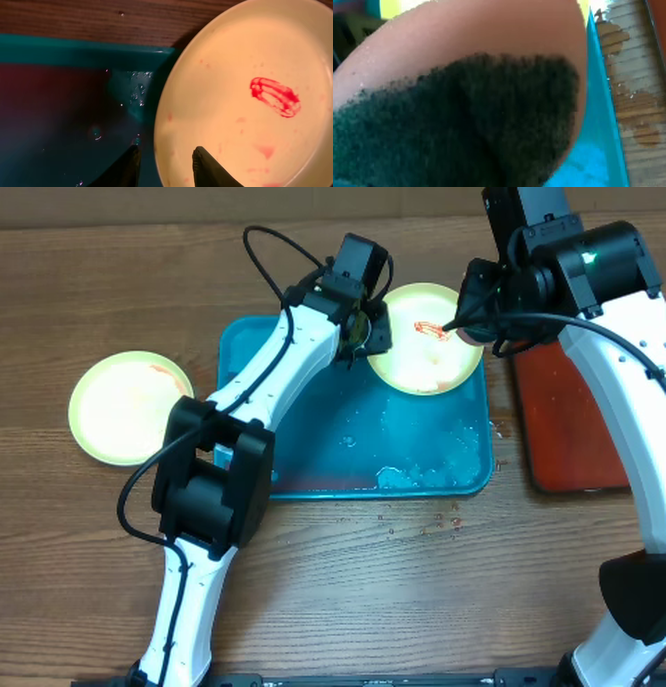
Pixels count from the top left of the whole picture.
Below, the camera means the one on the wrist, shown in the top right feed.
Prompt: How far is the sponge located at (462, 102) away from pixel (396, 108)?
Response: about 1.2 centimetres

Prompt: In the actual world, pixel (451, 74) is how far from pixel (385, 107)?
Response: about 1.3 centimetres

Prompt: Who's farther from the camera here, pixel (616, 38) or the sponge located at (462, 102)?
Response: pixel (616, 38)

Prompt: How far does the camera sit from pixel (446, 185)?
Response: about 6.8 centimetres

Prompt: So how far is pixel (446, 185) from pixel (616, 38)?
Response: about 28.8 centimetres

Prompt: Along the optical axis, what's the offset from pixel (396, 108) to pixel (615, 26)?
Response: about 25.8 centimetres

Prompt: What's the depth of pixel (385, 107) in this frame?
Response: about 6.6 centimetres

Prompt: What's the distance to pixel (451, 74) from the camera position?
Response: about 6.5 centimetres

